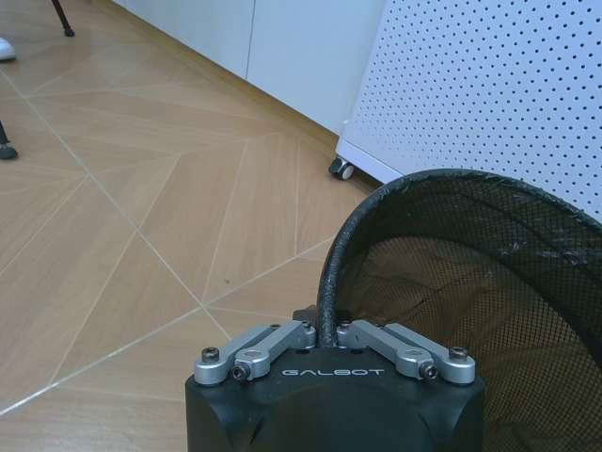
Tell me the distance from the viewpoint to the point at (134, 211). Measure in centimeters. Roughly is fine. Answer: 69
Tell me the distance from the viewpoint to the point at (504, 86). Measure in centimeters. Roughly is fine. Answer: 61
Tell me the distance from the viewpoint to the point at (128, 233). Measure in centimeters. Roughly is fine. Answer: 64
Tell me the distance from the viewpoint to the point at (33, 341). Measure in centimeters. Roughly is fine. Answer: 46
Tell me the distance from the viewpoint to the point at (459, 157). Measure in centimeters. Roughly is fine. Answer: 71
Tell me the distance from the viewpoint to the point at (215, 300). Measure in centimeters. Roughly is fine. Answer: 57
